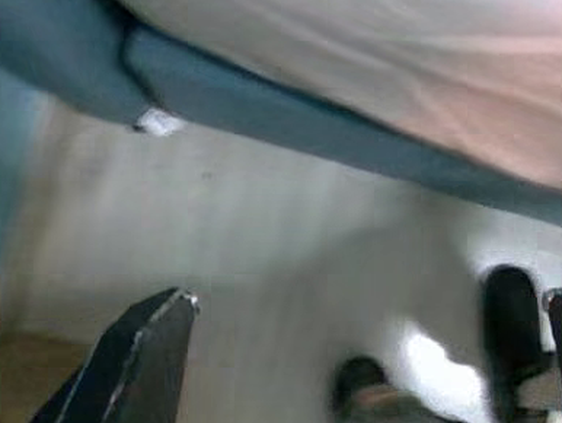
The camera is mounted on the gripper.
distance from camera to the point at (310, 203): 66 cm
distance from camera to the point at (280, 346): 65 cm
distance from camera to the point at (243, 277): 66 cm
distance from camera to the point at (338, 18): 31 cm
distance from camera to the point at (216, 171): 68 cm
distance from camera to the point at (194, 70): 46 cm
